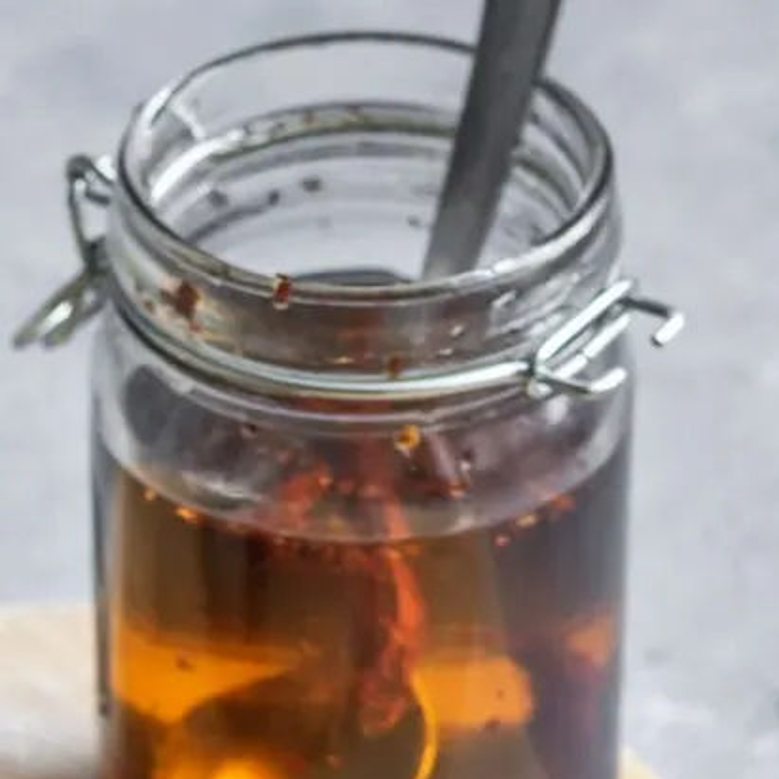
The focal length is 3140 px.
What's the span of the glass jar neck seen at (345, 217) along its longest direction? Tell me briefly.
The actual length of the glass jar neck seen at (345, 217) is close to 8.2 cm.

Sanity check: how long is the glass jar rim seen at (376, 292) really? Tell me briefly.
The maximum extent of the glass jar rim seen at (376, 292) is roughly 7.4 cm.

